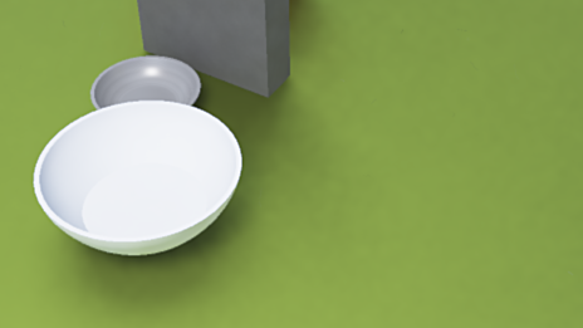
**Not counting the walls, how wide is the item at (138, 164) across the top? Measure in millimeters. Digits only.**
155

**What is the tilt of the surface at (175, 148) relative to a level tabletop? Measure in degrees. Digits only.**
51

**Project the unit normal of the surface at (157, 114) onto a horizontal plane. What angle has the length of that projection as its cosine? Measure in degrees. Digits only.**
21

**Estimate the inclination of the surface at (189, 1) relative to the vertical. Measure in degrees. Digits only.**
0

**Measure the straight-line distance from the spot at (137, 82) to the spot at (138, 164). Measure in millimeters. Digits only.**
119

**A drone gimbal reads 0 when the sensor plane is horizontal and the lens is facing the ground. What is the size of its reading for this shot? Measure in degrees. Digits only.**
47

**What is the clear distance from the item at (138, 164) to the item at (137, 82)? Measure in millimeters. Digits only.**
19

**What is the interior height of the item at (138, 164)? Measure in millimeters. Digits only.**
45

